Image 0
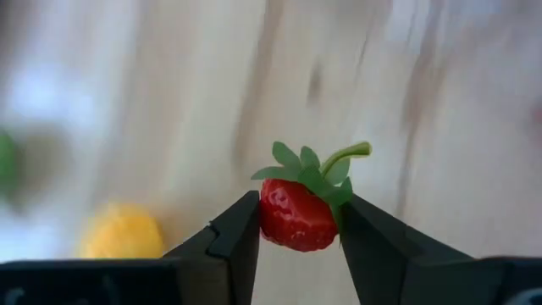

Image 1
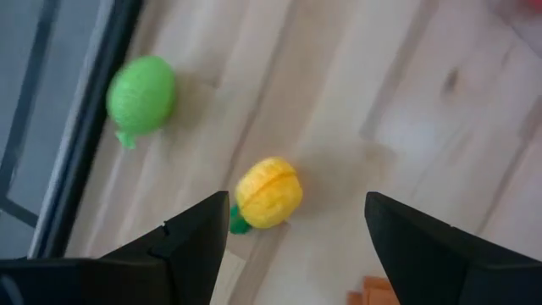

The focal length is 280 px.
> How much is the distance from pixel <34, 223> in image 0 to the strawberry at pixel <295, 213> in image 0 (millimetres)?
Approximately 232 millimeters.
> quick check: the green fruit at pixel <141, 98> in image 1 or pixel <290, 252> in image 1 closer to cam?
That would be the green fruit at pixel <141, 98> in image 1.
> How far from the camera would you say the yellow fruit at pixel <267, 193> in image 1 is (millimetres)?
The depth is 205 millimeters.
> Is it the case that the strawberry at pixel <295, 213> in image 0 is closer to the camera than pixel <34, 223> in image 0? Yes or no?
Yes.
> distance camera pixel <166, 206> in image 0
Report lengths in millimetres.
Close to 201 millimeters.
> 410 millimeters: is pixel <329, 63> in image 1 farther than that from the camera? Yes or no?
No.
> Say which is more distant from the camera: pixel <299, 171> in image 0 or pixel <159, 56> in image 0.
The farther one is pixel <159, 56> in image 0.
